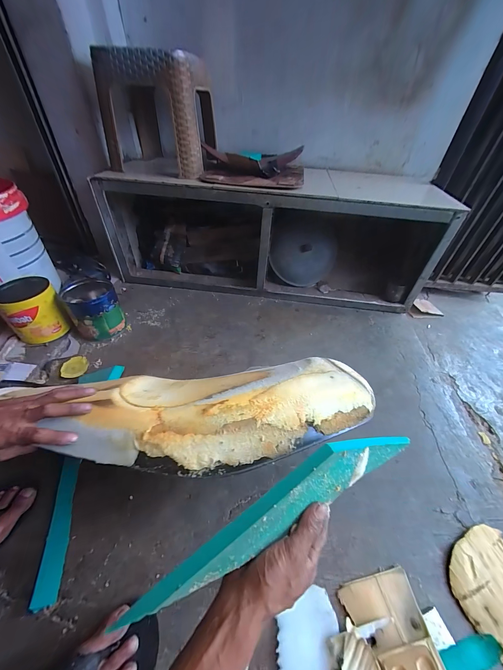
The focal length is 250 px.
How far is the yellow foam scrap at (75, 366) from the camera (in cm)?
74.4
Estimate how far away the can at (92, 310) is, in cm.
83.1
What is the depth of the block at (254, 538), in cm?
30.3
